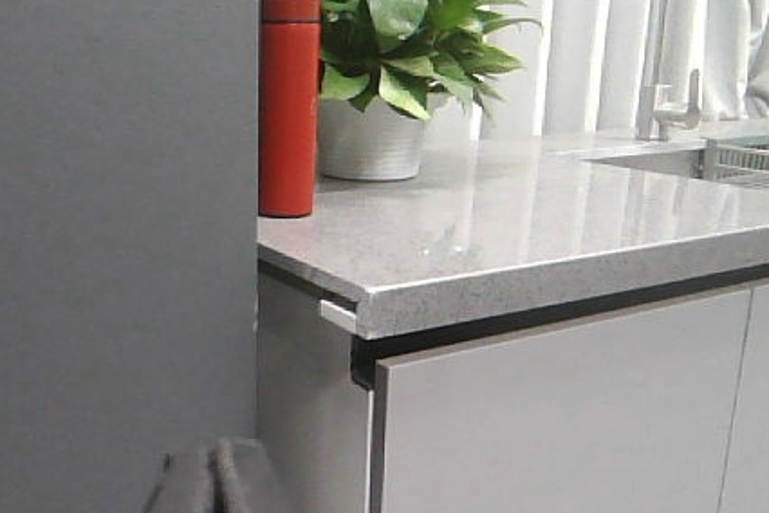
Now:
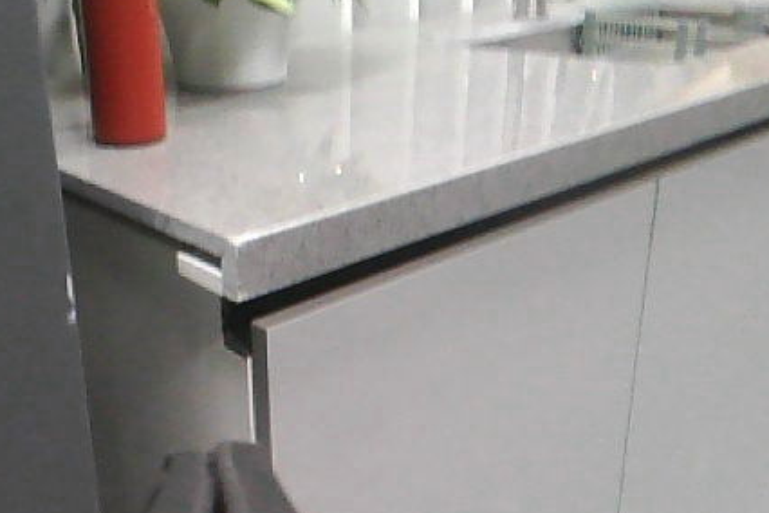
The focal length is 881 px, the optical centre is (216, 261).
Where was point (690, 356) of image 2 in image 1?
out of view
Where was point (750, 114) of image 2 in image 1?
out of view
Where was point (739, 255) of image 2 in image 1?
out of view
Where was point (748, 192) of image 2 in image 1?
out of view
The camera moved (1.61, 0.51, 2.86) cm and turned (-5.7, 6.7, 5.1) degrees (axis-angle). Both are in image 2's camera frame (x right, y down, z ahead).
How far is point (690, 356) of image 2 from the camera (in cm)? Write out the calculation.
Match in image 1: out of view, so can't triangulate
Depth: about 97.2 cm
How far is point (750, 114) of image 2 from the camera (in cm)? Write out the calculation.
Match in image 1: out of view, so can't triangulate
Depth: about 91.9 cm
